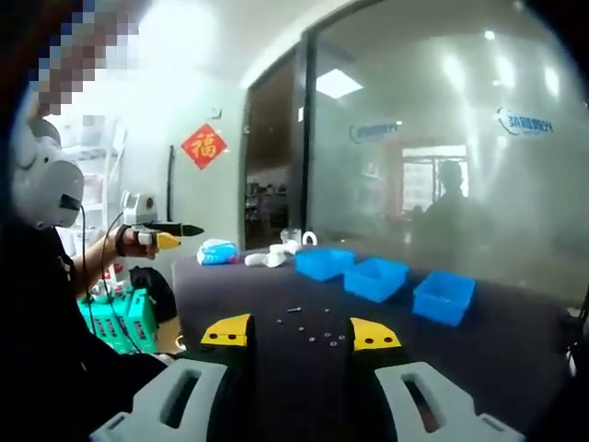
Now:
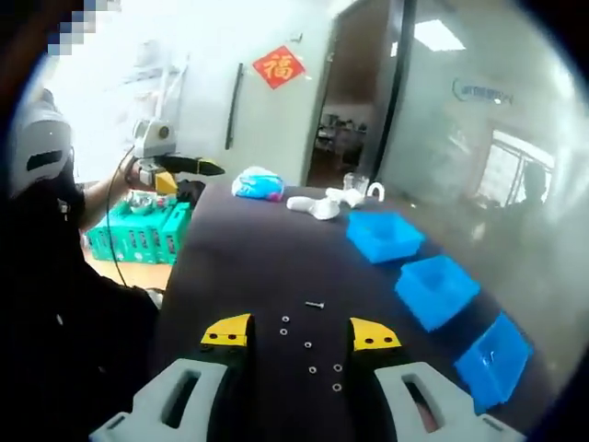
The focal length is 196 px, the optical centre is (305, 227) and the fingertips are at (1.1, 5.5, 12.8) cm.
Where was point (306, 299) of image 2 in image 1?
[287, 308]
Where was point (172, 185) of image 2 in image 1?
[174, 240]
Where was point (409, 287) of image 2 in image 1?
[354, 281]
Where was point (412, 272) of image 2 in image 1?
[353, 272]
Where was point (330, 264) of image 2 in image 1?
[293, 289]
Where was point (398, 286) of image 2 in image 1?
[346, 285]
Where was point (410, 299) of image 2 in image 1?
[359, 289]
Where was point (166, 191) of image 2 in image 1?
[169, 245]
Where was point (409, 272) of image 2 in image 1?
[349, 271]
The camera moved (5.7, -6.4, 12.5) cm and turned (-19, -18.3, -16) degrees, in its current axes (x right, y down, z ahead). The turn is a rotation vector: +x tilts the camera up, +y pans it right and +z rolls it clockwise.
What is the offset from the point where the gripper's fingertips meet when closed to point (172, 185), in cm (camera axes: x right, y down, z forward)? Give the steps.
Same point in image 1: (174, 240)
Lens distortion: noticeable, but triangulation still works here
Without the rotation = (174, 240) rotated by (19, 18.3, 16) degrees = (256, 151)
Disparity in x = 256 - 172 = 84 px
Pixels from centre = 256 - 305 = -49 px
Depth = (focal length * move right - pixels from centre * move ahead) / disparity = (196 * 5.7 - (-49) * 12.5) / 84 = (1117.2 - (-612.5)) / 84 = 1729.7 / 84 = 20.6 cm
Right of the camera ≈ -17.2 cm
Down from the camera ≈ -5.4 cm
Offset = (right, down, depth) - fingertips = (-17.2, -5.4, 20.6) - (1.1, 5.5, 12.8) = (-18.3, -10.9, 7.8) cm
Between the fingers? no
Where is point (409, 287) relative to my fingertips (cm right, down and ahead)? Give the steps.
Same point in image 1: (354, 281)
Lens distortion: too large to triangulate
Depth by eye ≈ 27.5 cm
Right of the camera ≈ 16.8 cm
Down from the camera ≈ 9.8 cm
Offset = (right, down, depth) - fingertips = (16.8, 9.8, 27.5) - (1.1, 5.5, 12.8) = (15.7, 4.3, 14.7) cm
Between the fingers? no
